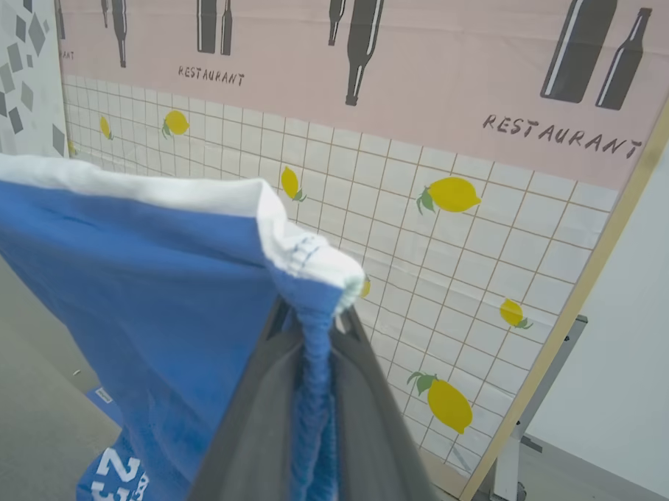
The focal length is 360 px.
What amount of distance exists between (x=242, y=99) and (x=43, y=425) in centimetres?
57.8

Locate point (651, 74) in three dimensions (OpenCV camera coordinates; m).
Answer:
(0.347, -0.193, 0.418)

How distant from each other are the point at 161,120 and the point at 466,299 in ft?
2.359

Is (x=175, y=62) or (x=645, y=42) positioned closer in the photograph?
(x=645, y=42)

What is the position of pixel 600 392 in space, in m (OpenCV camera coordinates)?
(0.466, 0.251, 0.676)

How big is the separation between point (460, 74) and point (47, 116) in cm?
116.2

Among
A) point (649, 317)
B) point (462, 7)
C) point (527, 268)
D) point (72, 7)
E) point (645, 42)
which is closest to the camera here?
point (645, 42)

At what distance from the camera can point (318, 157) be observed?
630mm

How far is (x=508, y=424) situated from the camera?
1.996ft

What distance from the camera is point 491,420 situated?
24.37 inches

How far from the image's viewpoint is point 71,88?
2.974 feet

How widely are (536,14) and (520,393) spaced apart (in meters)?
0.522

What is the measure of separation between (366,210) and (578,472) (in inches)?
26.79

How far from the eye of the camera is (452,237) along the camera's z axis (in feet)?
1.854

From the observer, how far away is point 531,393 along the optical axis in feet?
1.898

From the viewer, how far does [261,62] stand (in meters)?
0.624

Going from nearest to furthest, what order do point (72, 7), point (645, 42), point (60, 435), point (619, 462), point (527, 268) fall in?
point (60, 435) → point (645, 42) → point (527, 268) → point (619, 462) → point (72, 7)

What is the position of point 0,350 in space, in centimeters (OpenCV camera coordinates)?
(-39.2, 11.9, 38.4)

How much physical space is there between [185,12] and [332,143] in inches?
15.62

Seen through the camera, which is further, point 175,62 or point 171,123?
point 171,123

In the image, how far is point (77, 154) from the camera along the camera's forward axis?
97.5 cm

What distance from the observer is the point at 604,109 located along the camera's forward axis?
17.49 inches

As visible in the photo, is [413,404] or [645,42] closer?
[645,42]
